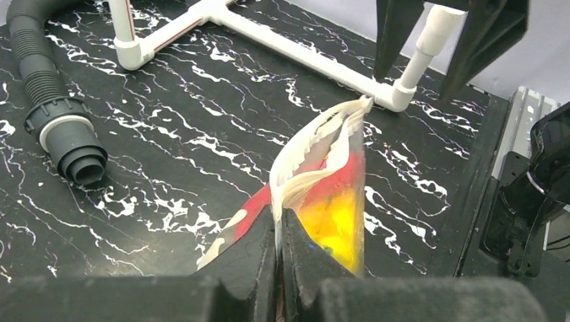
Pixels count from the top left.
How far is it from the spot at pixel <447, 230> over to the spot at pixel <190, 242>? Measure in millimetres. 310
How far is it from the spot at pixel <495, 24> over to the spot at pixel <480, 181>? Measure in millimetres. 320
How far is it from the spot at pixel <458, 194> over to the spot at pixel <310, 44>? Measure in millimetres. 361
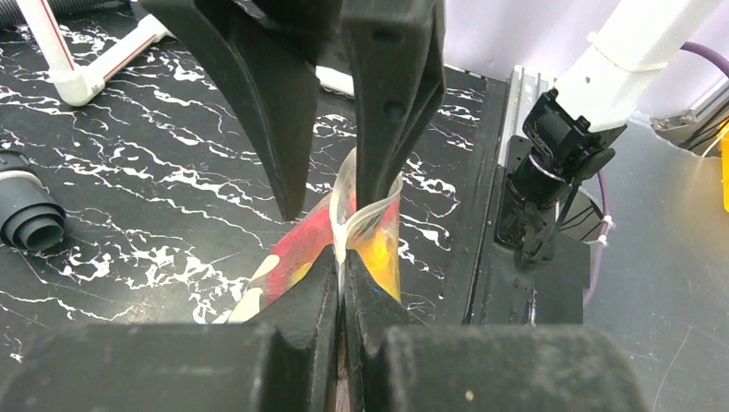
How far is it from the spot at pixel <410, 227> over to the spot at pixel <543, 111>? Measure in millimetres. 190
How far is it from the spot at pixel <675, 328> over to the spot at pixel <149, 125>? Measure in millimetres. 657
How far is it from the spot at pixel <655, 32> over to the spot at pixel <291, 35>? Measure in millimetres. 316
